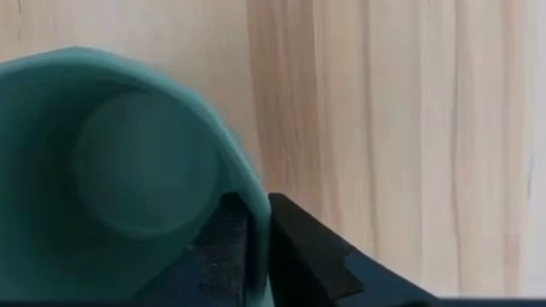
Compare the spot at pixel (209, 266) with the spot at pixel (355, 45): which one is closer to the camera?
The spot at pixel (209, 266)

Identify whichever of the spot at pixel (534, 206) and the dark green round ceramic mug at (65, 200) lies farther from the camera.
The spot at pixel (534, 206)

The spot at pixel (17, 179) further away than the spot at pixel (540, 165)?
No

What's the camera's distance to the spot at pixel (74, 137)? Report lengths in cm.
17.0 centimetres

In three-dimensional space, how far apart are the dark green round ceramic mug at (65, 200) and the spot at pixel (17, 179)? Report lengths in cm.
3.5 centimetres

